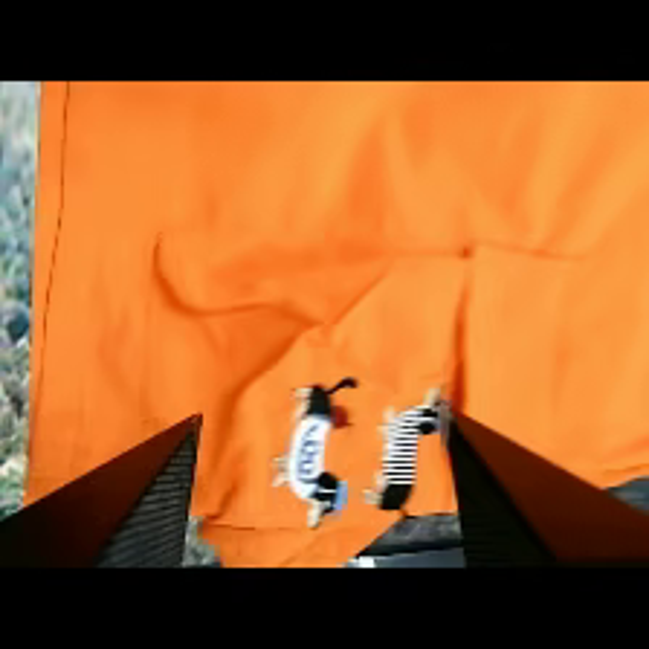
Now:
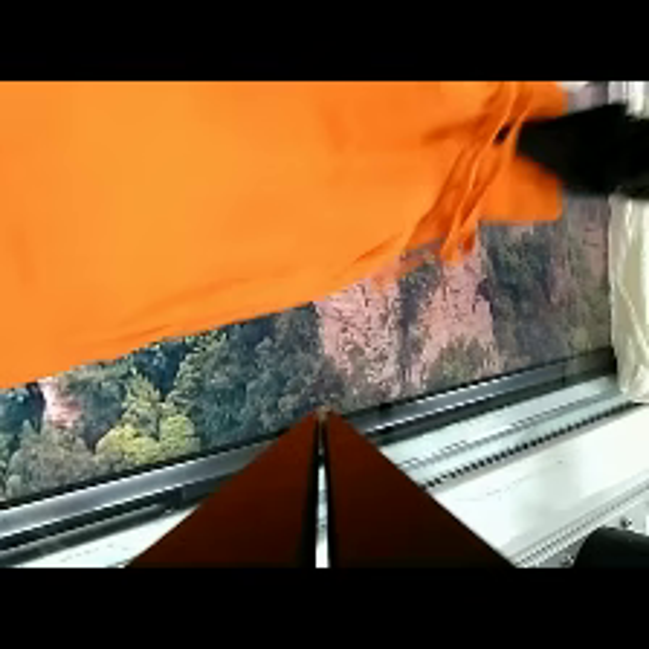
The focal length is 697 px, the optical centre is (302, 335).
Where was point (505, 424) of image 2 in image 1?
out of view
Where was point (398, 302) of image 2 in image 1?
out of view
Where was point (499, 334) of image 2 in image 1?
out of view
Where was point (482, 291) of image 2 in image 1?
out of view
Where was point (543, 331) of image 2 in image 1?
out of view
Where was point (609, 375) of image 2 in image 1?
out of view
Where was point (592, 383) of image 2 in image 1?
out of view
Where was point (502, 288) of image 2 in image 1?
out of view
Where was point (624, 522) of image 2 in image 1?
out of view
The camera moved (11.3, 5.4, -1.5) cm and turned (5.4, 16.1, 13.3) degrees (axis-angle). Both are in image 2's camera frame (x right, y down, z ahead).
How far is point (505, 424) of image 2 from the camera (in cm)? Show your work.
In image 1: out of view, so can't triangulate
Estimated depth ≈ 54.0 cm
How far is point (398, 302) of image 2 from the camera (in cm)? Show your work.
In image 1: out of view, so can't triangulate
Estimated depth ≈ 46.0 cm
